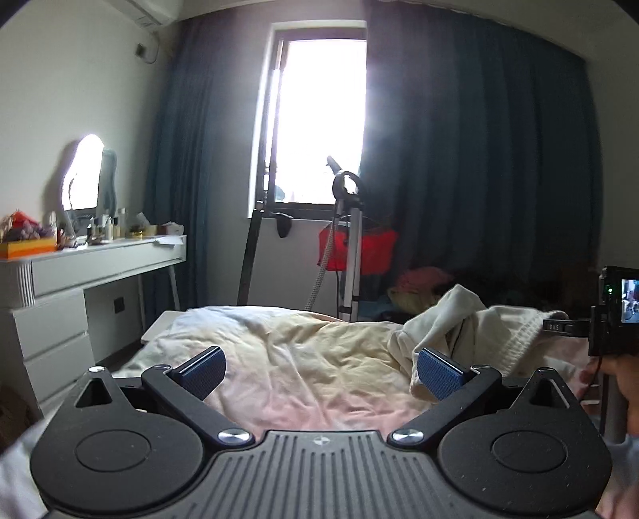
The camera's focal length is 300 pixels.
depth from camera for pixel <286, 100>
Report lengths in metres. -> 1.54 metres.
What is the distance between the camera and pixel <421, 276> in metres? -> 1.43 metres.
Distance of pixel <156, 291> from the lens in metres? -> 1.69 metres.
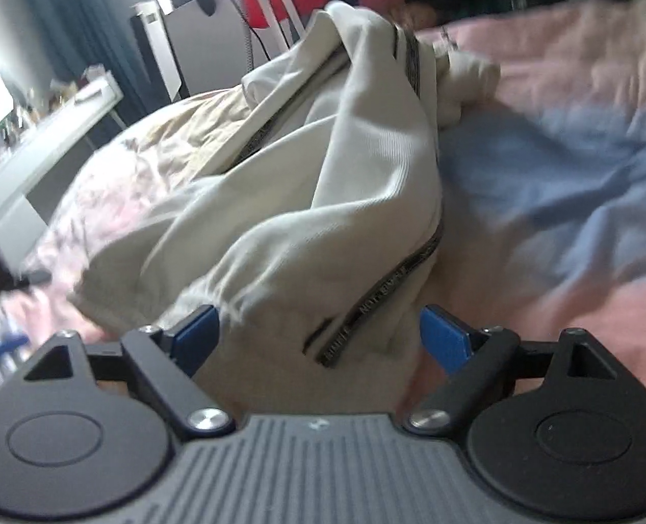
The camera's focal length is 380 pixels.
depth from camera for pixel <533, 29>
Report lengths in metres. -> 0.40 metres.
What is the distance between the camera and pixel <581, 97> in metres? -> 0.30 metres.
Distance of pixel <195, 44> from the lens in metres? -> 1.49 metres.
